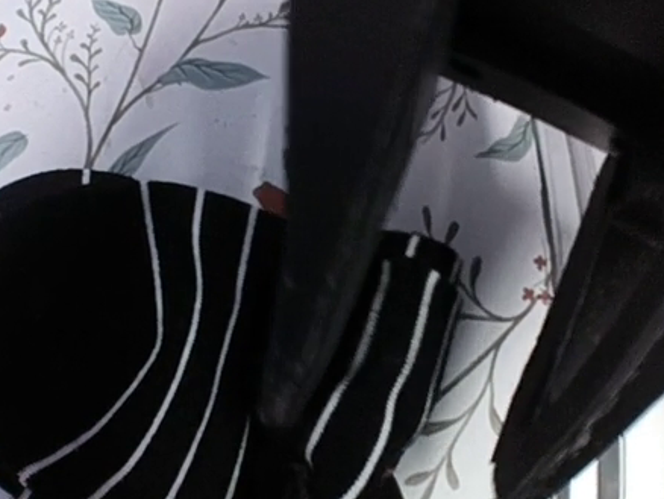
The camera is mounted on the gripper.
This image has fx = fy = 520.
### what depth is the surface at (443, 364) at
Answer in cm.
11.4 centimeters

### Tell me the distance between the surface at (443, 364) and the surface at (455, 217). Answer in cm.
4.1 centimeters

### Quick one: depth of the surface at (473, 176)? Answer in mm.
141 millimeters

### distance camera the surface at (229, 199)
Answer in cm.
11.7 centimeters

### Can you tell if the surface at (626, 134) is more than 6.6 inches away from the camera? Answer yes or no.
No

